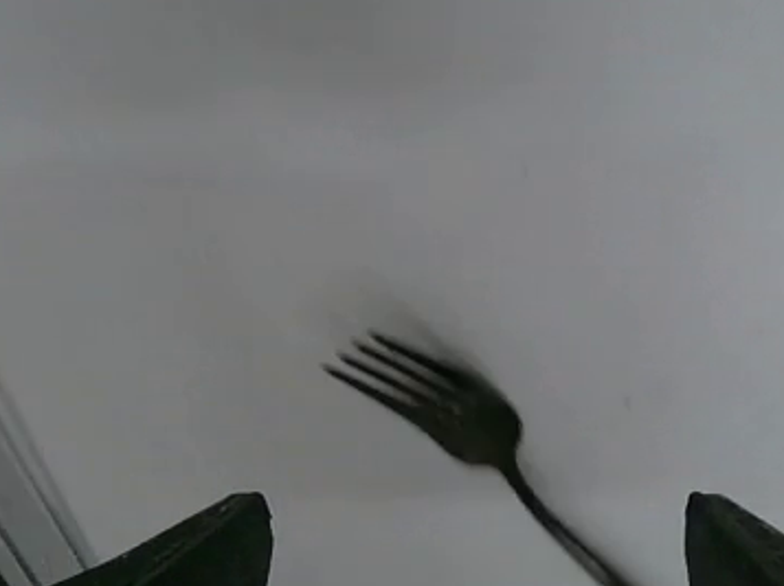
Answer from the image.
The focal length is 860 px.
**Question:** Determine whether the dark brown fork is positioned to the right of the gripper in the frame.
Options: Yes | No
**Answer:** No

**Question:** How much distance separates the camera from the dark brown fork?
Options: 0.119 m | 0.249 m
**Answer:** 0.249 m

